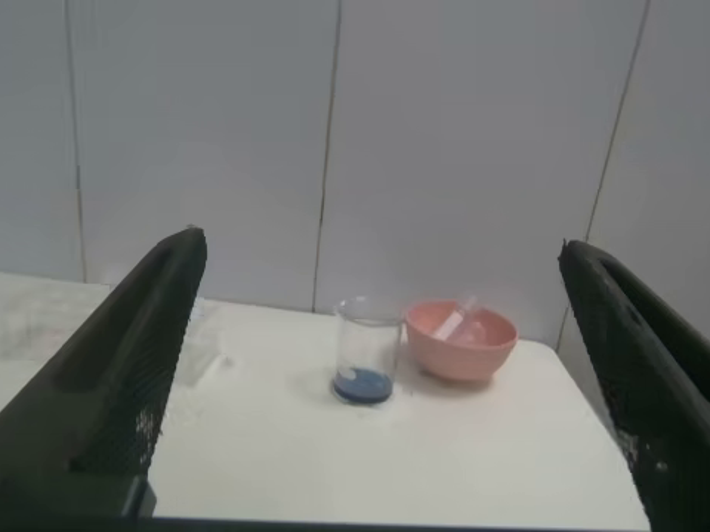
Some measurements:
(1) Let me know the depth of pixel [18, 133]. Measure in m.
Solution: 0.744 metres
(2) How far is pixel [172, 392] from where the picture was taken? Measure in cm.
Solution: 54.6 centimetres
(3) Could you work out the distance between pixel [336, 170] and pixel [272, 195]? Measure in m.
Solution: 0.107 metres
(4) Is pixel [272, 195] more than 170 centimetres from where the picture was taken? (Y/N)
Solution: N
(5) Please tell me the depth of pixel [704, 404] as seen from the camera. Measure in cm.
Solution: 7.6 centimetres
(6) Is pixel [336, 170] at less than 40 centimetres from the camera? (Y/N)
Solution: N
